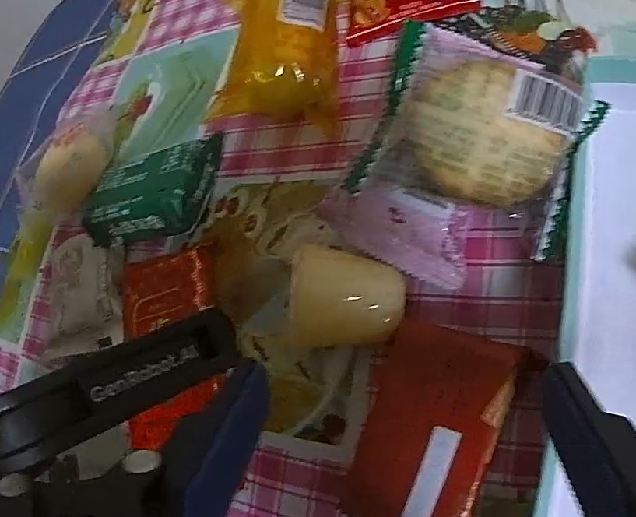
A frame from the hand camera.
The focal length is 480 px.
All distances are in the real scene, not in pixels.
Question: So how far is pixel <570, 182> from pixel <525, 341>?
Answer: Looks like 58 mm.

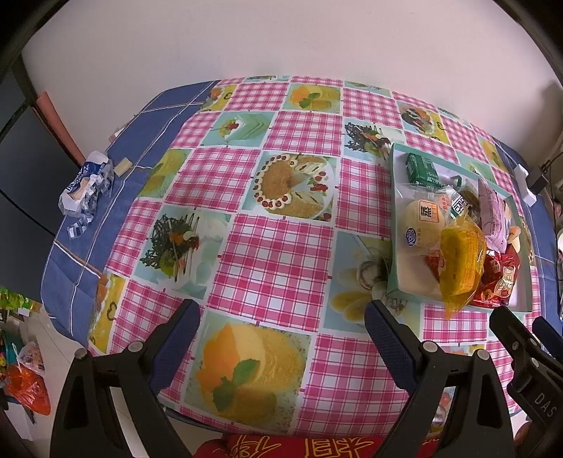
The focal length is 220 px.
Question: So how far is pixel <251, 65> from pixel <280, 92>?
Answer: Looks like 158 mm.

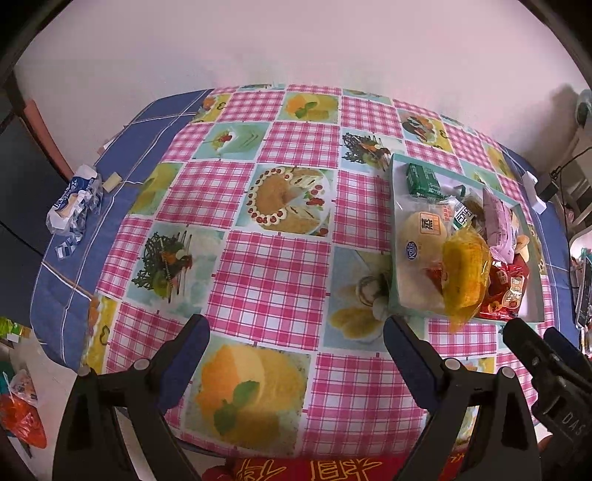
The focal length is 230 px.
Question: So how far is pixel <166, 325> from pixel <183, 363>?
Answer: Looks like 178 mm.

